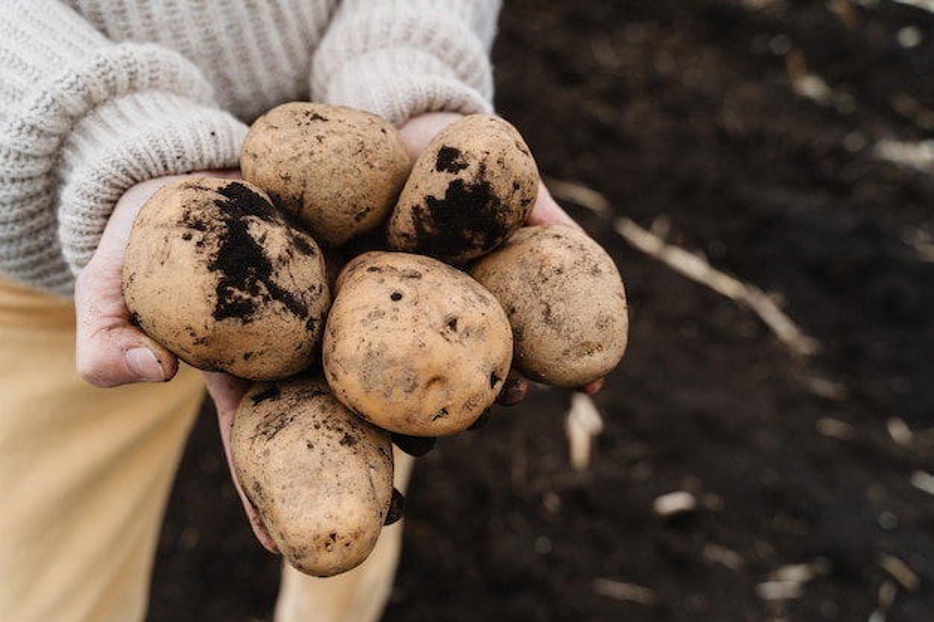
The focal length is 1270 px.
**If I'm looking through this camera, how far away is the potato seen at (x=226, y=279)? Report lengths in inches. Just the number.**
19.3

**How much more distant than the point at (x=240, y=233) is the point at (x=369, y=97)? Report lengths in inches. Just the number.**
4.0

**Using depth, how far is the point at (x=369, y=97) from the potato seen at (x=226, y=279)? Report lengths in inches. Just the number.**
5.8

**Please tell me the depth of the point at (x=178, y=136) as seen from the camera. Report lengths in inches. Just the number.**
21.4

